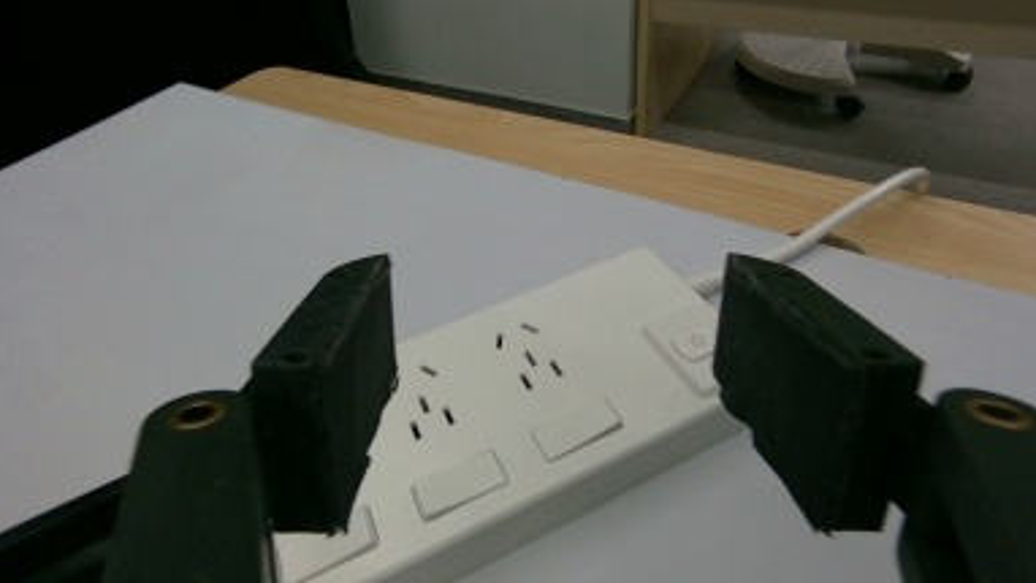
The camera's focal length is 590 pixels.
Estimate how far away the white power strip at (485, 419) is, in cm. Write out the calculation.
Actual size ≈ 8.6 cm
Edges: (440, 328), (542, 532)
Size in the image = √((542 − 440)² + (532 − 328)²) = 228 px
Distance = focal length × actual size ÷ size in the image = 590 × 8.6 ÷ 228 = 22.3 cm
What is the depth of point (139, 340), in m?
0.29
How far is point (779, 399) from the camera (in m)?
0.08
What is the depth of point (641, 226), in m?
0.32
